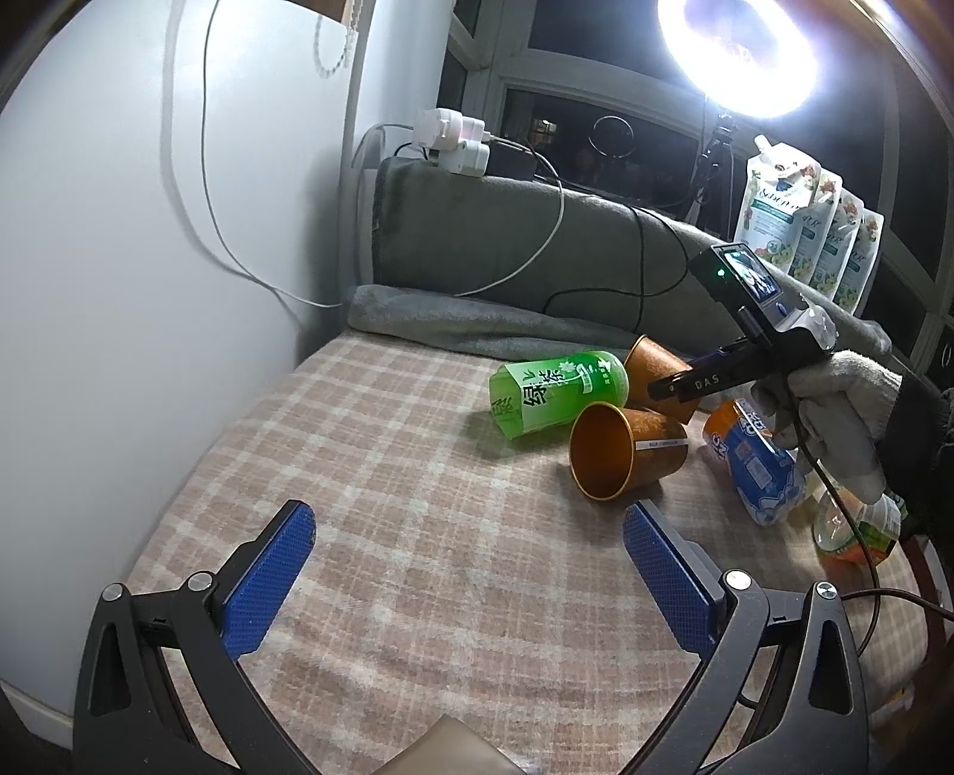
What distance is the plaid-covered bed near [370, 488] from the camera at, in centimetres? 23.8 centimetres
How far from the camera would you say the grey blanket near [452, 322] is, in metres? 0.392 metres
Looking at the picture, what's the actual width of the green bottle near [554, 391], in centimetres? 5.3 centimetres
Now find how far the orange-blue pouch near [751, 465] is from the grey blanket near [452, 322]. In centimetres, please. 33.3 centimetres
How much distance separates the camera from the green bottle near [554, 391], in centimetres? 28.0 centimetres
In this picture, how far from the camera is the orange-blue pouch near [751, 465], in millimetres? 249 millimetres
